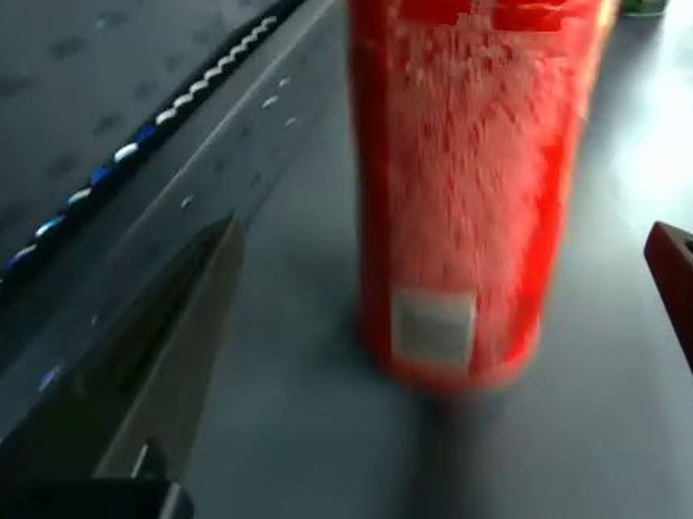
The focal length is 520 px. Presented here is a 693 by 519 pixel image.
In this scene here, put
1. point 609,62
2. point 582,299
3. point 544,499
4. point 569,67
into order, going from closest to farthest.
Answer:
point 569,67
point 544,499
point 582,299
point 609,62

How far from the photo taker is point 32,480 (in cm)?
6.6

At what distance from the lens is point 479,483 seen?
0.146 metres

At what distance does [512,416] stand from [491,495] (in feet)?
0.090

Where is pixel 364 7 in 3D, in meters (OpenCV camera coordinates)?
(0.003, -0.047, 0.095)

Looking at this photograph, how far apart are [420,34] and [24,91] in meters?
0.121

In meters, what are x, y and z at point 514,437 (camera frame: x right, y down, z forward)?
(0.052, 0.056, 0.156)

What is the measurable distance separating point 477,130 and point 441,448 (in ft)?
0.331

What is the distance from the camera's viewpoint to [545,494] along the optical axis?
14.2cm

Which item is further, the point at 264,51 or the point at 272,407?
the point at 264,51

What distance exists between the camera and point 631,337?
180 mm

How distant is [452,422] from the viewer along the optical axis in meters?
0.162

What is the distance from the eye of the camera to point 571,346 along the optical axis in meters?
0.180

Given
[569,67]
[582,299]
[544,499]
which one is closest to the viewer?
[569,67]

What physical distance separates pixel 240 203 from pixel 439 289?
0.416 ft

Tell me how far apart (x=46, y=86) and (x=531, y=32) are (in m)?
0.141

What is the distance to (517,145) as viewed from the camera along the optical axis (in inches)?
4.03

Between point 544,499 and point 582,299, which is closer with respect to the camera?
point 544,499

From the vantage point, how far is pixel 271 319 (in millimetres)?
199

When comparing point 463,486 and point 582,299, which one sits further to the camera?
point 582,299

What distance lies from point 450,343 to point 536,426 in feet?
0.149

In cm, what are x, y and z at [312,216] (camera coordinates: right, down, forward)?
(-1.6, -2.0, 24.7)

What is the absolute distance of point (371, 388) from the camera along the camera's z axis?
0.173 m
